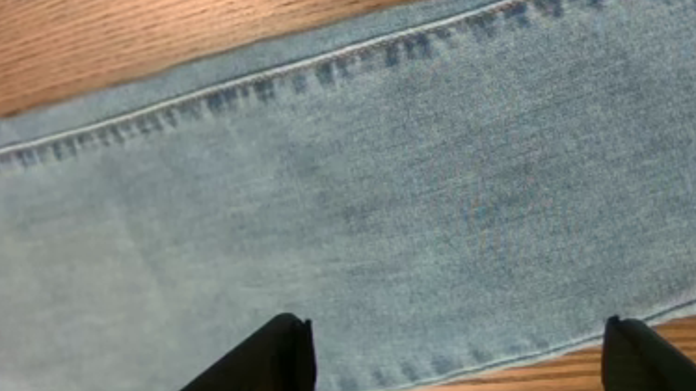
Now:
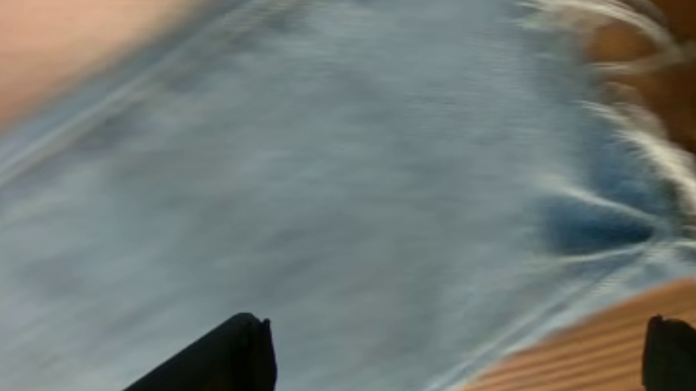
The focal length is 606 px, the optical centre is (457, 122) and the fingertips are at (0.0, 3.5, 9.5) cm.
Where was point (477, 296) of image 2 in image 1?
[664, 263]
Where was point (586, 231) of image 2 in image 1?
out of view
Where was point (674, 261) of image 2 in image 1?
out of view
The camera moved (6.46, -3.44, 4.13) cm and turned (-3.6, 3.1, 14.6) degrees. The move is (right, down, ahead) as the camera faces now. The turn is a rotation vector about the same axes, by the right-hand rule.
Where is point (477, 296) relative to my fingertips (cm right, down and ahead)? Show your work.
In image 1: (664, 263)
Lens distortion: small
Corrected for the turn = (664, 263) rotated by (3.6, -3.1, -14.6) degrees = (650, 171)
Disparity in x = 650 - 477 = 173 px
Pixels from centre = 650 - 457 = 193 px
Depth = (focal length * move right - pixels from centre * move ahead) / disparity = (606 * 6.46 - 193 * 4.13) / 173 = (3914.76 - 797.09) / 173 = 3117.67 / 173 = 18.0 cm
Right of the camera = (x - centre x) * depth / focal length = (477 - 457) * 18.0 / 606 = 0.6 cm
Down from the camera = (y - centre y) * depth / focal length = (296 - 122) * 18.0 / 606 = 5.2 cm
Offset = (right, down, depth) - fingertips = (0.6, 5.2, 18.0) - (0.0, 3.5, 9.5) = (0.6, 1.7, 8.5) cm
Would closing now pinch that exact spot? no
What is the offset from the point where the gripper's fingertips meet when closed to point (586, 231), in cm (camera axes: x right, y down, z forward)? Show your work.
In image 1: out of view, so can't triangulate
Depth by eye ≈ 16.6 cm
Right of the camera = (x - centre x) * depth / focal length = (586 - 457) * 16.6 / 606 = 3.5 cm
Down from the camera = (y - centre y) * depth / focal length = (231 - 122) * 16.6 / 606 = 3.0 cm
Offset = (right, down, depth) - fingertips = (3.5, 3.0, 16.6) - (0.0, 3.5, 9.5) = (3.5, -0.5, 7.1) cm
Would closing now pinch that exact spot? no
